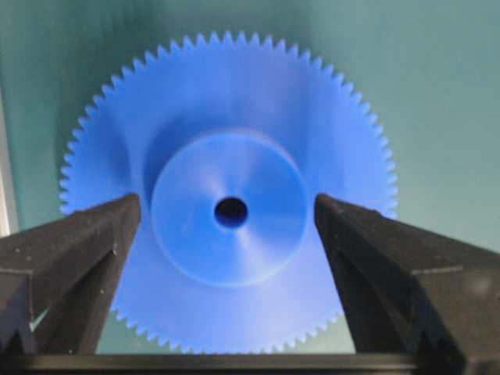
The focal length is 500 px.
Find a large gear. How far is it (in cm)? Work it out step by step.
Position in the image: (228, 130)
Edge pixels: (158, 48), (308, 332)
Size in the image = √((308 − 158)² + (332 − 48)²) = 321 px
Physical size ≈ 11.3 cm
Depth = focal length × physical size / size in the image = 500 × 11.3 / 321 = 17.6 cm
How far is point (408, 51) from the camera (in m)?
0.180
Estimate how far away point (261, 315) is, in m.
0.179
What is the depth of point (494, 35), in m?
0.181
